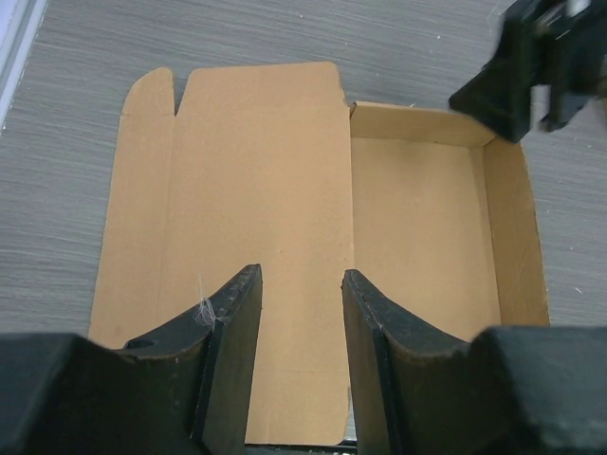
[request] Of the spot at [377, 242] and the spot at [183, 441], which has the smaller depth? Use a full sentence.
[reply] Of the spot at [183, 441] and the spot at [377, 242], the one nearer the lens is the spot at [183, 441].
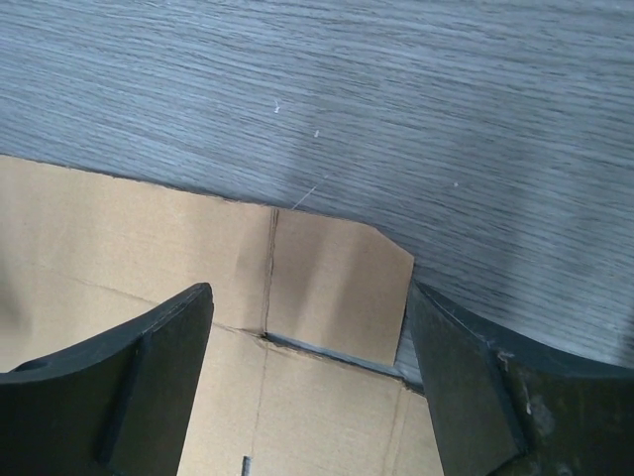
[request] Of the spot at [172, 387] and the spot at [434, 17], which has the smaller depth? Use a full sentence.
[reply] Of the spot at [434, 17] and the spot at [172, 387], the one nearer the lens is the spot at [172, 387].
